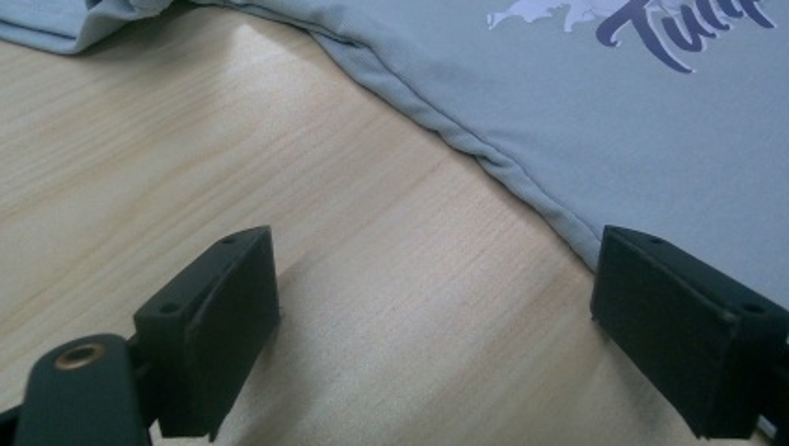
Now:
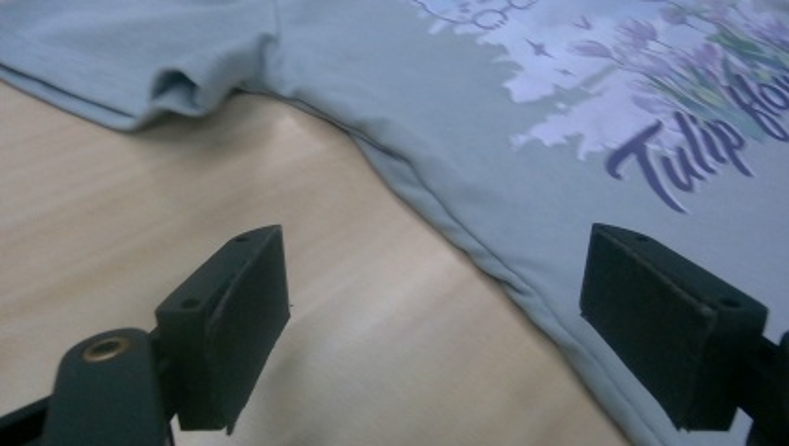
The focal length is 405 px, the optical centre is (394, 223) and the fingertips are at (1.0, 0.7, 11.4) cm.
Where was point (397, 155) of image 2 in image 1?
[357, 42]
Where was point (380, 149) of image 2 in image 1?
[341, 41]
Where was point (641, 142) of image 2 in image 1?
[638, 6]
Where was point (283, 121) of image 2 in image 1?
[240, 30]
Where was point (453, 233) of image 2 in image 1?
[421, 114]
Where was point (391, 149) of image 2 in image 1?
[350, 37]
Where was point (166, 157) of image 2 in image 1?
[119, 76]
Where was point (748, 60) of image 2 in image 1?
out of view
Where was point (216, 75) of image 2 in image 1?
out of view
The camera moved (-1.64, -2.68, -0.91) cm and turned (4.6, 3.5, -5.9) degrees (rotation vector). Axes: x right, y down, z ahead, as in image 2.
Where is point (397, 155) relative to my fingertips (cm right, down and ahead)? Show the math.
In image 1: (357, 42)
Lens distortion: small
Without the rotation = (357, 42) rotated by (-4.6, -3.5, 5.9) degrees = (350, 75)
Disparity in y = 75 - 155 = -80 px
Pixels from centre = 75 - 223 = -148 px
Depth = (focal length · move down - pixels from centre · move ahead) / disparity = (405 · (-2.68) - (-148) · (-0.91)) / (-80) = (-1085.4 - 134.68) / (-80) = -1220.08 / (-80) = 15.3 cm
Right of the camera = (x - centre x) · depth / focal length = (397 - 394) · 15.3 / 405 = 0.1 cm
Down from the camera = (y - centre y) · depth / focal length = (155 - 223) · 15.3 / 405 = -2.6 cm
From the fingertips = (right, down, depth) - fingertips = (0.1, -2.6, 15.3) - (1.0, 0.7, 11.4) = (-0.9, -3.3, 3.9) cm
Between the fingers? no
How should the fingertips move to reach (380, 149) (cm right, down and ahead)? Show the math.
In image 1: (341, 41)
Lens distortion: small
Without the rotation = (341, 41) rotated by (-4.6, -3.5, 5.9) degrees = (335, 72)
Disparity in y = 72 - 149 = -77 px
Pixels from centre = 72 - 223 = -151 px
Depth = (focal length · move down - pixels from centre · move ahead) / disparity = (405 · (-2.68) - (-151) · (-0.91)) / (-77) = (-1085.4 - 137.41) / (-77) = -1222.81 / (-77) = 15.9 cm
Right of the camera = (x - centre x) · depth / focal length = (380 - 394) · 15.9 / 405 = -0.5 cm
Down from the camera = (y - centre y) · depth / focal length = (149 - 223) · 15.9 / 405 = -2.9 cm
From the fingertips = (right, down, depth) - fingertips = (-0.5, -2.9, 15.9) - (1.0, 0.7, 11.4) = (-1.5, -3.6, 4.5) cm
Between the fingers? no
